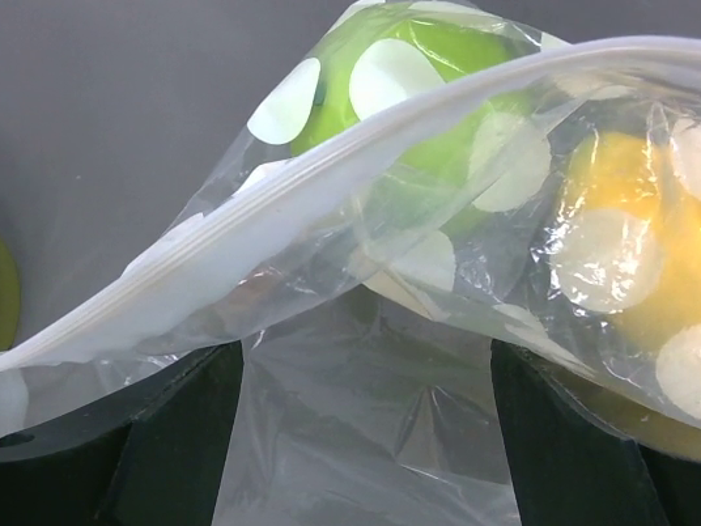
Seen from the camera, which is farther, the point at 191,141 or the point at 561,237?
the point at 191,141

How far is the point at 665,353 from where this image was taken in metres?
0.13

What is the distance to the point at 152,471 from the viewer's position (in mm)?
89

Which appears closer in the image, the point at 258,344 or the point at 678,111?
the point at 678,111

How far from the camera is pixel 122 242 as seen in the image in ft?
0.80

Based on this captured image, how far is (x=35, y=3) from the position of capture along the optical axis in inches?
11.78

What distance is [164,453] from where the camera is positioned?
94 mm

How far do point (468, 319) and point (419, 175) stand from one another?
0.137 feet

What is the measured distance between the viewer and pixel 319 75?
15.1 cm

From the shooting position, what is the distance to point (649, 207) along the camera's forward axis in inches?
5.14

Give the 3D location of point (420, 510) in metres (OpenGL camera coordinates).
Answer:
(0.026, -0.092, -0.184)

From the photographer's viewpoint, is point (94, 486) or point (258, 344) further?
point (258, 344)

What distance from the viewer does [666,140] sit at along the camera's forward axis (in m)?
0.13

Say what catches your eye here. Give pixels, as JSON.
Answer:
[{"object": "zip strip", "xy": [264, 216]}]

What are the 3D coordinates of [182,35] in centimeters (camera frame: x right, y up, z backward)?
(-8.8, 11.8, -27.0)

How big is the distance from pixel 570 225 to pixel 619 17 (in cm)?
14.3

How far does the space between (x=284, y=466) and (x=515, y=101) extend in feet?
0.51

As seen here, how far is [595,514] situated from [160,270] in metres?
0.10
